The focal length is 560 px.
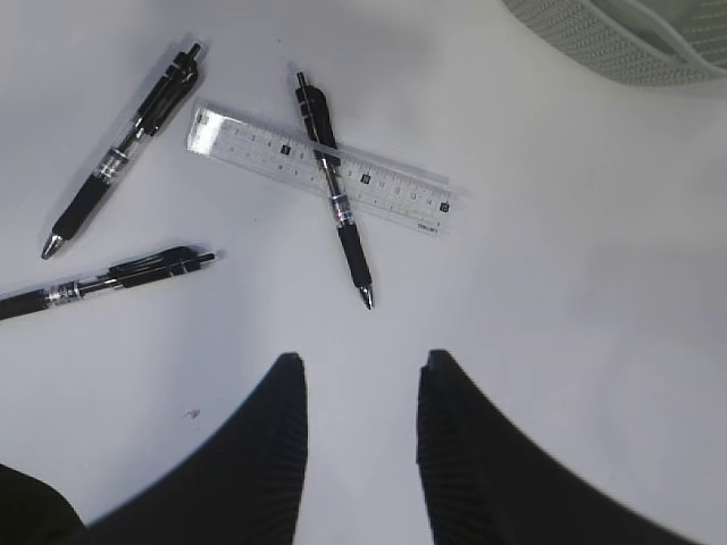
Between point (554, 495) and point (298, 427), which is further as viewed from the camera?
point (298, 427)

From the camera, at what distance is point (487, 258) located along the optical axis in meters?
0.357

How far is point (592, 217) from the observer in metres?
0.365

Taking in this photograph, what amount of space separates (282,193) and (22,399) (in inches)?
7.49

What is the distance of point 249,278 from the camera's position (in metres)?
0.337

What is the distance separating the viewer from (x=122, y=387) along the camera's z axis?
331 millimetres

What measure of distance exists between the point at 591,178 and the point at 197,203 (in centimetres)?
24.9

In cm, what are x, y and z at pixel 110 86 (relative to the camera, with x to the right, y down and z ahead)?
(-14.4, -9.3, 31.8)

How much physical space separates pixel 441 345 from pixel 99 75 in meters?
0.258

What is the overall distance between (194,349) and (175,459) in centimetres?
6.8

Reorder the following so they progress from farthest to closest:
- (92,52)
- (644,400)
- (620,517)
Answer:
(644,400) → (92,52) → (620,517)

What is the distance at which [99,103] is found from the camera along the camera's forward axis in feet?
1.044

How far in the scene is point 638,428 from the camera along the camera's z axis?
1.246ft

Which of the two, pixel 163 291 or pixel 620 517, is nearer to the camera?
pixel 620 517

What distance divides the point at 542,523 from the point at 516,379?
1.040 feet

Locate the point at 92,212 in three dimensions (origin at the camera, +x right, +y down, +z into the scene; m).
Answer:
(-0.156, -0.022, 0.321)

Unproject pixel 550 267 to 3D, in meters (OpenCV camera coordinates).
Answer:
(0.120, 0.011, 0.363)

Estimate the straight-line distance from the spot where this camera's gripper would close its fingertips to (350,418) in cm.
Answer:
24.4

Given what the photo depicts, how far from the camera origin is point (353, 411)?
0.351 metres

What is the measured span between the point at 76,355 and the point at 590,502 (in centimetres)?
32.4

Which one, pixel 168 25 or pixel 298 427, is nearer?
pixel 298 427

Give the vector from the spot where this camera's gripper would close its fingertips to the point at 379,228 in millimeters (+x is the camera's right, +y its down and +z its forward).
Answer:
(10, -39, 224)

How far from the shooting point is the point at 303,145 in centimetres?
33.2

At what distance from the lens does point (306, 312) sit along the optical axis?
13.50 inches

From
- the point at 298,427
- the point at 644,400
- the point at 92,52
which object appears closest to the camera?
the point at 298,427

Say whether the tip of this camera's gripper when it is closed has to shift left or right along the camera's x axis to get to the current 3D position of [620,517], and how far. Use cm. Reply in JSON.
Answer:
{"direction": "right", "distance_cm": 3.0}

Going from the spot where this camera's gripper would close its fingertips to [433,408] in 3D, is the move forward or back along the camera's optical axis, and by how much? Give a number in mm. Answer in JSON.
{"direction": "back", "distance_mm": 20}
